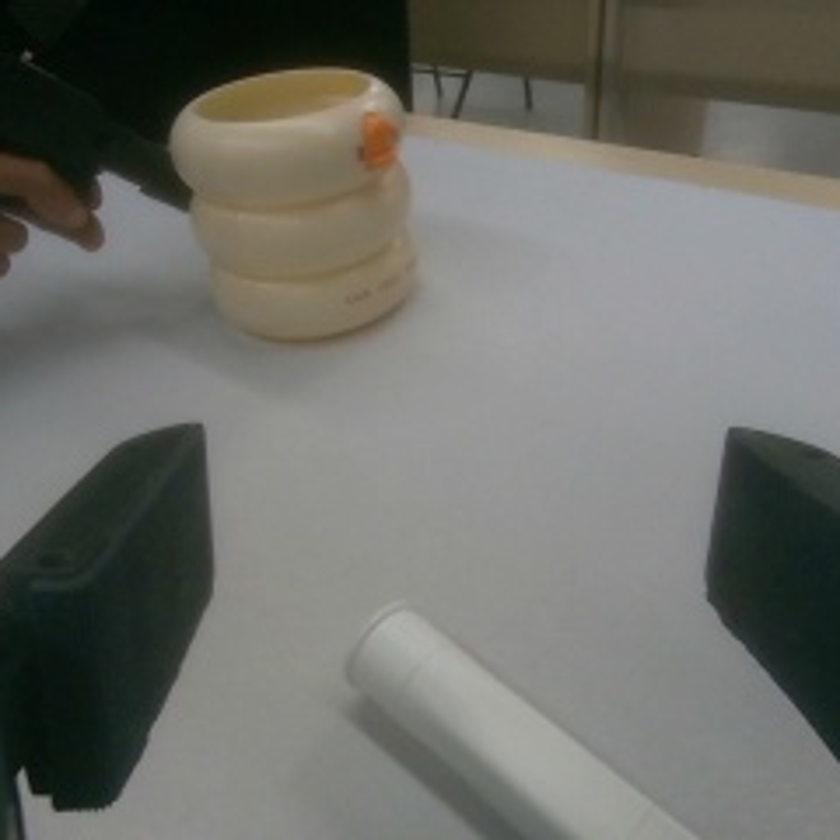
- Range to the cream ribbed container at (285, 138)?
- The cream ribbed container at (285, 138) sits about 31.2cm away.
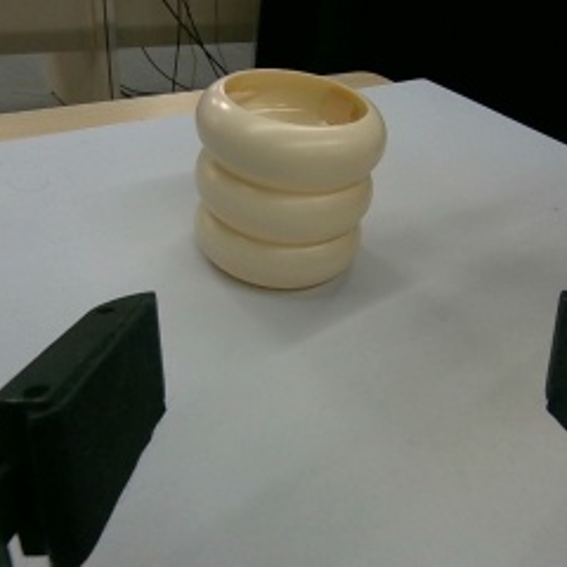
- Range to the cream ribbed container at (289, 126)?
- The cream ribbed container at (289, 126) sits about 25.0cm away.
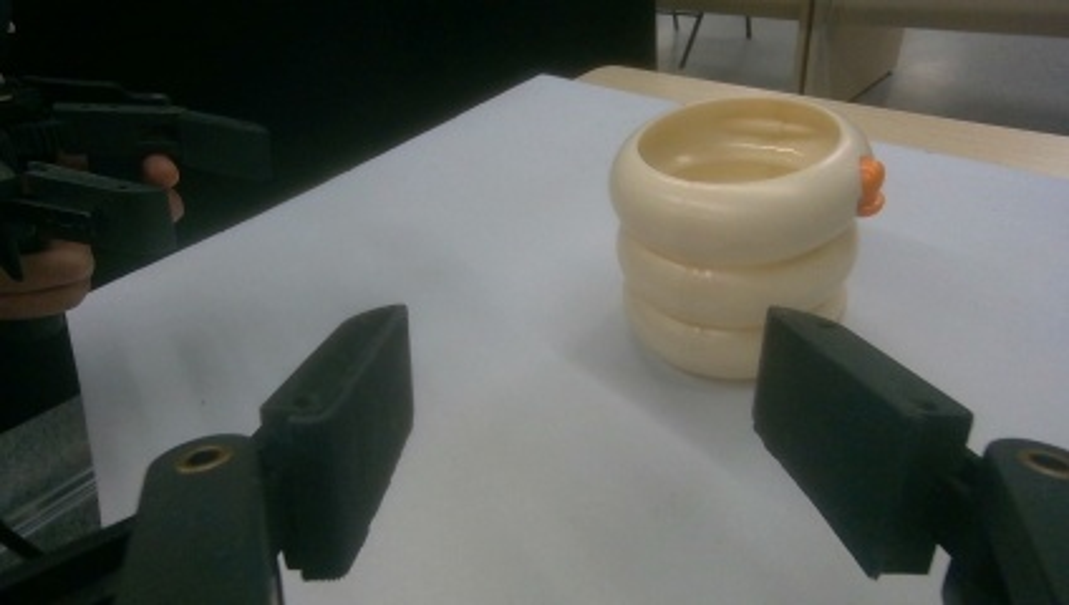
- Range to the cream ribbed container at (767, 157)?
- The cream ribbed container at (767, 157) sits about 26.4cm away.
